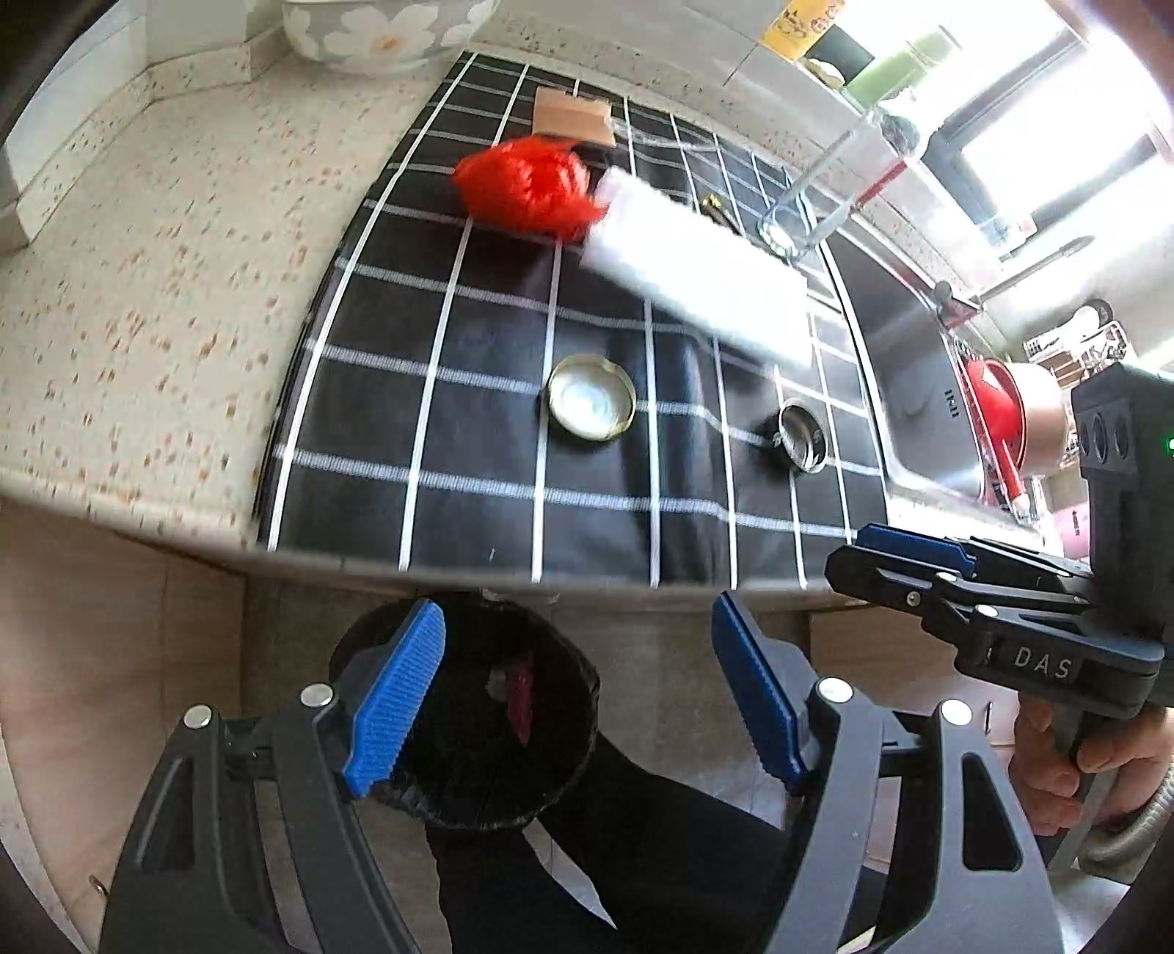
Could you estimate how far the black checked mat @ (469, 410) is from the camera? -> Approximately 0.184 m.
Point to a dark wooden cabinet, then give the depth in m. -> The camera can't see the dark wooden cabinet from here.
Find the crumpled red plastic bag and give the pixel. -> (525, 187)
